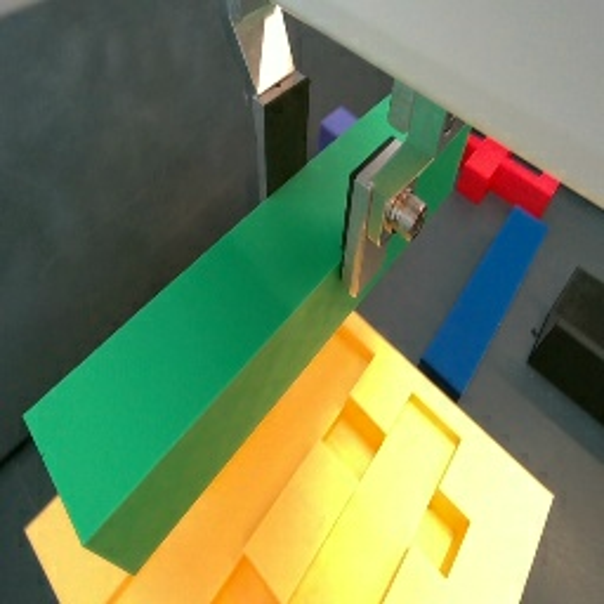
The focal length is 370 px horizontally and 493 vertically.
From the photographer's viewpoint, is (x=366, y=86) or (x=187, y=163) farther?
(x=366, y=86)

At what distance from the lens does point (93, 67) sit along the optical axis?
12.01 inches

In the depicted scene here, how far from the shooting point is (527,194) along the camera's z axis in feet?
1.410

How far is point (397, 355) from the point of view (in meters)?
0.277

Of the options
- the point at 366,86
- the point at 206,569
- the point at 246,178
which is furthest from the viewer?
the point at 366,86

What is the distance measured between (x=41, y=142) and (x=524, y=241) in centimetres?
43.8

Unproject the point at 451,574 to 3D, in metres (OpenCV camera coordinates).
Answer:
(0.091, 0.117, 0.211)

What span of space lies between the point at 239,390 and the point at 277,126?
71mm

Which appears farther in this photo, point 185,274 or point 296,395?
point 296,395

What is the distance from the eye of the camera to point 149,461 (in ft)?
0.319

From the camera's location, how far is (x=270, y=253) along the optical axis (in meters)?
0.132

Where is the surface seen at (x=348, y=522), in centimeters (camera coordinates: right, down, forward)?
(3.3, 10.3, 23.1)

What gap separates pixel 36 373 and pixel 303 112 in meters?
0.268

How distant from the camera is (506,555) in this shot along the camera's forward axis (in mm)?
217

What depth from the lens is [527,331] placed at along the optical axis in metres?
0.361

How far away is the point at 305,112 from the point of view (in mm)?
139

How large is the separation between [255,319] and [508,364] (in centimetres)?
31.1

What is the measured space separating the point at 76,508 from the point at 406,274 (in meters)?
0.348

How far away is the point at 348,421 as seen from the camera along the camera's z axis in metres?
0.274

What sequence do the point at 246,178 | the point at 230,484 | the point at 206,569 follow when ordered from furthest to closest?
the point at 246,178, the point at 230,484, the point at 206,569

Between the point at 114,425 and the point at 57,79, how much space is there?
28.4 centimetres

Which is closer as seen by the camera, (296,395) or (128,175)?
(296,395)

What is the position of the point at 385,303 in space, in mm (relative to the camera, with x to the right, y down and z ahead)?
(91, -1, 369)
